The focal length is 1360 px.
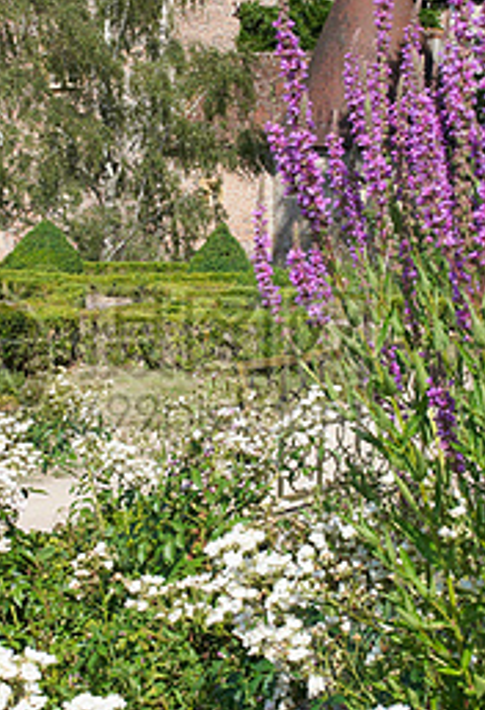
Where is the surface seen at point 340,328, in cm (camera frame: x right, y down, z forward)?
(19, -5, 263)

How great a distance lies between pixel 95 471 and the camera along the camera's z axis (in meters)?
4.78

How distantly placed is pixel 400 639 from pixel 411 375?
50cm

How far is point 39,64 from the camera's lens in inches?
985

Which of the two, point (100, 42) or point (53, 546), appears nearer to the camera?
point (53, 546)

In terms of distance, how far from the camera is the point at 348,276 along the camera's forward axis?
2.75 m

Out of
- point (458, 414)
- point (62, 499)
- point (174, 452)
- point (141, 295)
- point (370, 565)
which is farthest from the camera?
point (141, 295)

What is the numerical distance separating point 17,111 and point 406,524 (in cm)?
2358

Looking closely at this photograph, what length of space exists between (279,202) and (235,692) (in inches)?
830

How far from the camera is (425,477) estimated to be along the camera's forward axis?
252 centimetres

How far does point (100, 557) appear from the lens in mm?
3858

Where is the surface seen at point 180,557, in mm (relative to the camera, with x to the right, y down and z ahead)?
(-196, 637, 4283)

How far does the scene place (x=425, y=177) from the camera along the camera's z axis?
2.64 metres

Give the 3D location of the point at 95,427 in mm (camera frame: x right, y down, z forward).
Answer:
(-747, 369, 6867)

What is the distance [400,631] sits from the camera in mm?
2594

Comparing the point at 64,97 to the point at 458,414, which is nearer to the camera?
the point at 458,414

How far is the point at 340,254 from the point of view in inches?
117

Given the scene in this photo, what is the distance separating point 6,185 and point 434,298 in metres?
23.1

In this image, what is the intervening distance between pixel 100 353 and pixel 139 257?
14376 millimetres

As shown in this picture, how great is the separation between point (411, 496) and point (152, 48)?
24.4 m

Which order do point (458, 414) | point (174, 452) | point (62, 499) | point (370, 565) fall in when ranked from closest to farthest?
1. point (458, 414)
2. point (370, 565)
3. point (174, 452)
4. point (62, 499)

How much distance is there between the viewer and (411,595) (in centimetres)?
256

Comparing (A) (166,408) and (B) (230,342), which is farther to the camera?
(B) (230,342)
